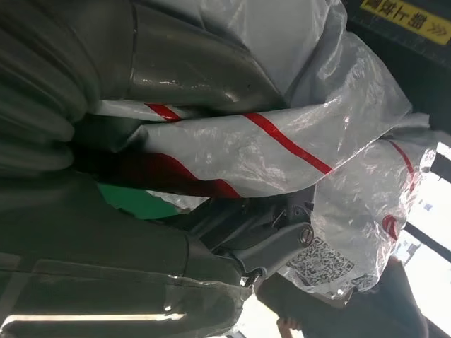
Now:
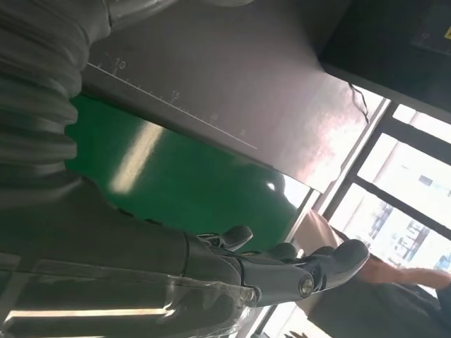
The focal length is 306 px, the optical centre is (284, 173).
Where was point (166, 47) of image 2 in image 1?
out of view
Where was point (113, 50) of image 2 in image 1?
out of view
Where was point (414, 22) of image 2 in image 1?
out of view
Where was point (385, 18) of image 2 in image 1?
out of view
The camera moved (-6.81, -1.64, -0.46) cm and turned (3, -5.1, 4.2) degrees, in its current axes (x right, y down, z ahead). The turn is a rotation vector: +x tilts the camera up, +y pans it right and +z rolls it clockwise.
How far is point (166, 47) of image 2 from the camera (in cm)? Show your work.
Match in image 1: out of view, so can't triangulate
Depth by eye ≈ 21.2 cm
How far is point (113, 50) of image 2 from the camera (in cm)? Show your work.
Match in image 1: out of view, so can't triangulate
Depth by eye ≈ 18.6 cm
